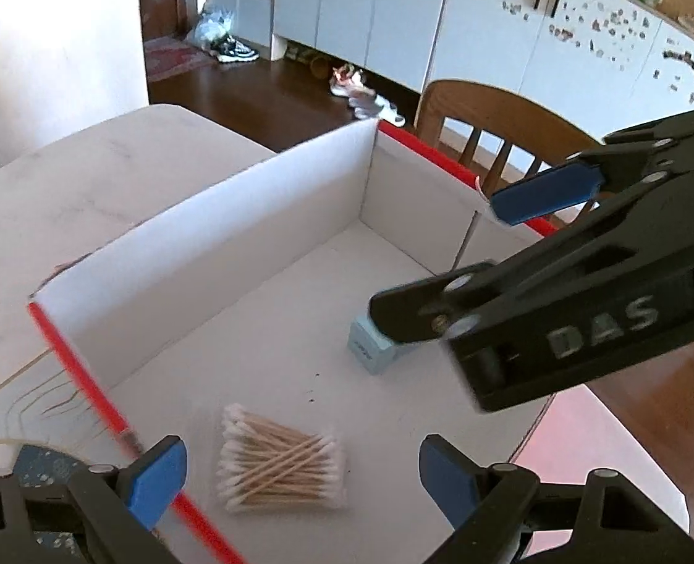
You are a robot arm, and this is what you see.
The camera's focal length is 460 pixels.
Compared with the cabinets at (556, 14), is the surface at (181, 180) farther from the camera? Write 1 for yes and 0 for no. 0
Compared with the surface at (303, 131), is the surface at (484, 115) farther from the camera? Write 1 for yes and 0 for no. 0
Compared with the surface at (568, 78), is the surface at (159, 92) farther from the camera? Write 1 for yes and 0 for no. 1
